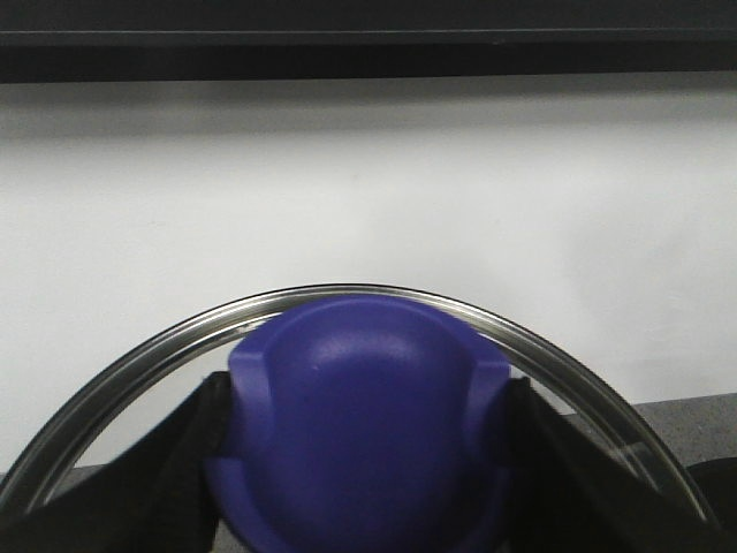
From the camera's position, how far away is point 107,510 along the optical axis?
2.88 inches

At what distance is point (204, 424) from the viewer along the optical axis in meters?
0.10

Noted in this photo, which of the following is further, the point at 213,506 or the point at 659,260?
the point at 659,260

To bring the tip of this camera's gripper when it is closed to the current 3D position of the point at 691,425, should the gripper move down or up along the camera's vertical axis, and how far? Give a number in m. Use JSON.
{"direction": "down", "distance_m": 0.115}

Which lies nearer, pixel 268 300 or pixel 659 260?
pixel 268 300

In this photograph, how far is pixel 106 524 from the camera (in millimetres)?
72

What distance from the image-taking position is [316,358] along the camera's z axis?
0.387 feet

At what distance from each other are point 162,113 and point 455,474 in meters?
0.29

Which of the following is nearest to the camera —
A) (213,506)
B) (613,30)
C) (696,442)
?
(213,506)

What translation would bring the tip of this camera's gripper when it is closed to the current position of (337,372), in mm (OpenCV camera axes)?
(-6, -8, 1)

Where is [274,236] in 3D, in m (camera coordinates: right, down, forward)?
(-0.063, -0.011, 0.378)

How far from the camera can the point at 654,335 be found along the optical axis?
18.75 inches

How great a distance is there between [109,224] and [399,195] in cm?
18.3

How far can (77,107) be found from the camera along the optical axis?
0.32 meters

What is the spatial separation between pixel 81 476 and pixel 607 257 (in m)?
0.42

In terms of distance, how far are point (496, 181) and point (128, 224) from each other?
0.24m

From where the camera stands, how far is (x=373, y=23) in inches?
10.49

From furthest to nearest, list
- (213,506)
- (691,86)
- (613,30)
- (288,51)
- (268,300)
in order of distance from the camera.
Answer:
(691,86) → (613,30) → (288,51) → (268,300) → (213,506)

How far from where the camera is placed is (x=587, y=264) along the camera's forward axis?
433mm

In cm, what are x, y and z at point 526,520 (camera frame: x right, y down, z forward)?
(2.7, 4.5, 9.7)

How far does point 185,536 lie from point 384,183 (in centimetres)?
30.3

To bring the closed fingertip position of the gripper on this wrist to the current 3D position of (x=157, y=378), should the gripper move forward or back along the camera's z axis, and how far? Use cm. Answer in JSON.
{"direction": "forward", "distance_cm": 5.9}

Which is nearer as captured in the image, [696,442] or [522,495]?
[522,495]

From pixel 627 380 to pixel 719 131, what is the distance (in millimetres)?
217

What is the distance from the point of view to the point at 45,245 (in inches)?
13.94

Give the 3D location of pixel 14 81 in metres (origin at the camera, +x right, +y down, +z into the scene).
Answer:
(-0.153, -0.075, 0.248)

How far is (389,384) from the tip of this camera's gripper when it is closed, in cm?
0.8
